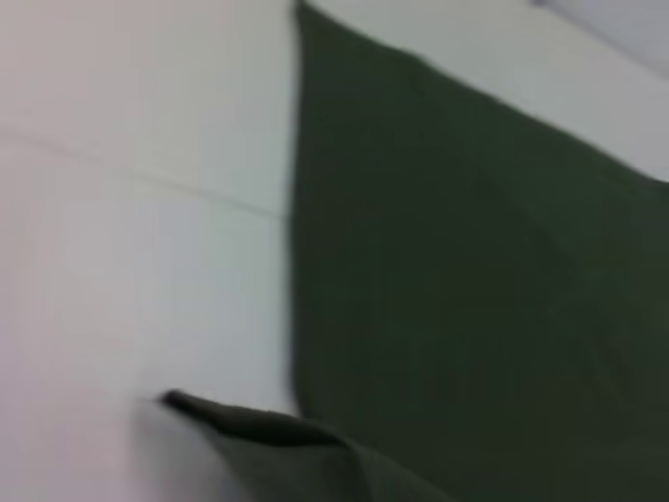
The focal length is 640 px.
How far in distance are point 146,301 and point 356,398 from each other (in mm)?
120

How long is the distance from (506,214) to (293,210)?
0.694 feet

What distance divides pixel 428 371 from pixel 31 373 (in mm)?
214

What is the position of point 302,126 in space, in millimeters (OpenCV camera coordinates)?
(-18, -93, 461)

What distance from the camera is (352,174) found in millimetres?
457

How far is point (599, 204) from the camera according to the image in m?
0.628

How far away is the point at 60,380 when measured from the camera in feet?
0.886

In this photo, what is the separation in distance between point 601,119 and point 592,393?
436 mm

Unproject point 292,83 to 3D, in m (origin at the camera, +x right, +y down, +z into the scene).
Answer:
(-0.027, -0.131, 0.488)

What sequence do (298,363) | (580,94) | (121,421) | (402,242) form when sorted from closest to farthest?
1. (121,421)
2. (298,363)
3. (402,242)
4. (580,94)

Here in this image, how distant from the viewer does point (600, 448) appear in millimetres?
414

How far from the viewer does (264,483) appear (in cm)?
27.7

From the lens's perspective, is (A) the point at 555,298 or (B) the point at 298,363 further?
(A) the point at 555,298

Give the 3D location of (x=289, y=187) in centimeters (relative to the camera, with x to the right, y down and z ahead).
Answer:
(-2.5, -4.4, 41.4)

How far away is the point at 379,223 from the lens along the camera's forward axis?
0.439 meters

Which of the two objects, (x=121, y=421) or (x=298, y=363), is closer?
(x=121, y=421)

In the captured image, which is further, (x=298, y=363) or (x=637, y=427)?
(x=637, y=427)

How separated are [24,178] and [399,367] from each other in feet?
0.732

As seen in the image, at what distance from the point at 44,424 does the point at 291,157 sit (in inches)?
9.42

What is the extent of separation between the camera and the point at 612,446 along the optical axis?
421 millimetres

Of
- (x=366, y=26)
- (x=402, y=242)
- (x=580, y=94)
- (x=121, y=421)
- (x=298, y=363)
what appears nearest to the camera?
(x=121, y=421)

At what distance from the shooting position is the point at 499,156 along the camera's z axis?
1.919 feet

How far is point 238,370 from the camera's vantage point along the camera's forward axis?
31.6 centimetres
